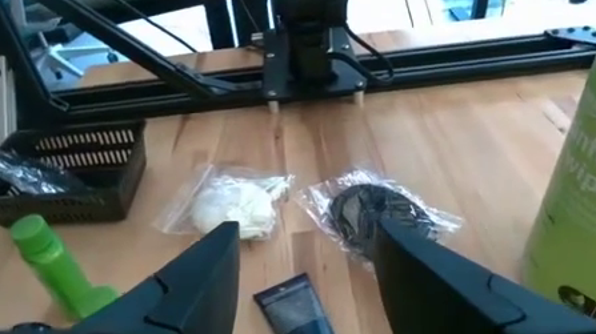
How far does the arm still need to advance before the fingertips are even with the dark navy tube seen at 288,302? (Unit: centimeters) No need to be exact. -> Around 16 cm to go.
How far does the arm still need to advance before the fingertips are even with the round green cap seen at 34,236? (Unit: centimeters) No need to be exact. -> Around 15 cm to go.
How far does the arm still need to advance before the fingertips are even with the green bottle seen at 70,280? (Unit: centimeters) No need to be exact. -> Around 16 cm to go.
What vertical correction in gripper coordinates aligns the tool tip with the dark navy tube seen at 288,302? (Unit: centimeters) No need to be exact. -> The gripper should go 15 cm down.
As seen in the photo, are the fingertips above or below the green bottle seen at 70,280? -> The fingertips appear above the green bottle seen at 70,280 in the photo.
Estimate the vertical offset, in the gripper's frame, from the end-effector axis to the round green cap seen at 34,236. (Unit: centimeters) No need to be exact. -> Move 9 cm down.
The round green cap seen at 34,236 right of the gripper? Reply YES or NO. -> NO
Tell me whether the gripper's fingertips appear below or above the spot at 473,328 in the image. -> In the image, the gripper's fingertips are above the spot at 473,328.
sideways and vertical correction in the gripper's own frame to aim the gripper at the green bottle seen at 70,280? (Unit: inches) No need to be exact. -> Move the gripper 6 in left and 5 in down.
